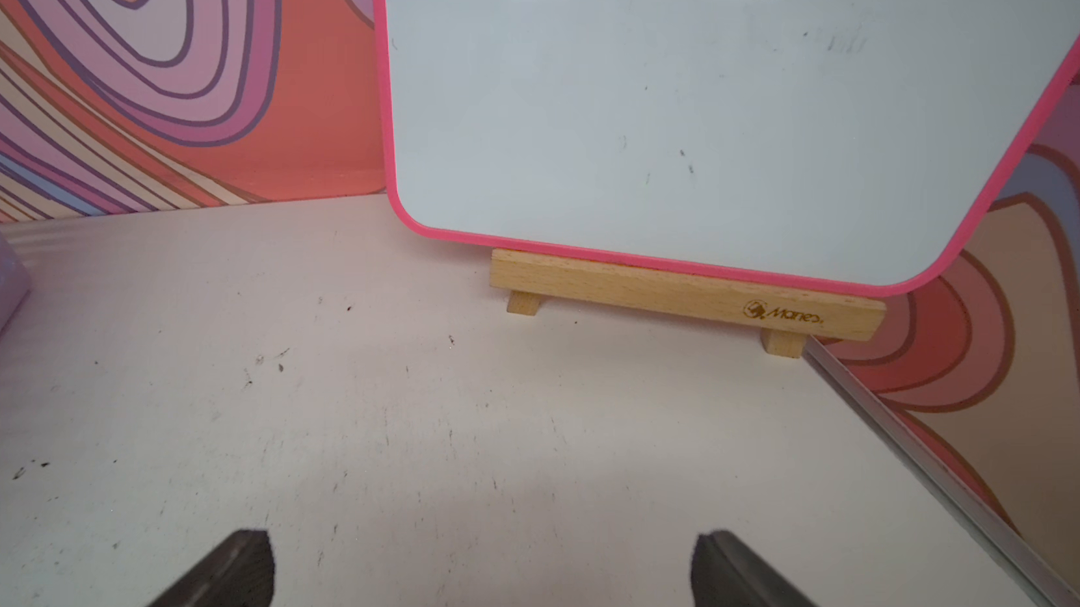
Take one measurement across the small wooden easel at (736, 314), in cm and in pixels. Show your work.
Actual size ≈ 20.6 cm
Edges: (490, 282), (873, 333)
Size in the image = sqrt((873 - 490)^2 + (333 - 282)^2) = 386 px
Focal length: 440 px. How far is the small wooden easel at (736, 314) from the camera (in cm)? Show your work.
Distance from the camera = focal length * actual size / size in the image = 440 * 20.6 / 386 = 23.5 cm
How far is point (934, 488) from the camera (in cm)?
21.4
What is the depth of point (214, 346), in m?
0.254
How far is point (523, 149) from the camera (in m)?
0.220
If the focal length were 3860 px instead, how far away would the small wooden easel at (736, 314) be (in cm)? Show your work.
Distance from the camera = focal length * actual size / size in the image = 3860 * 20.6 / 386 = 206.0 cm
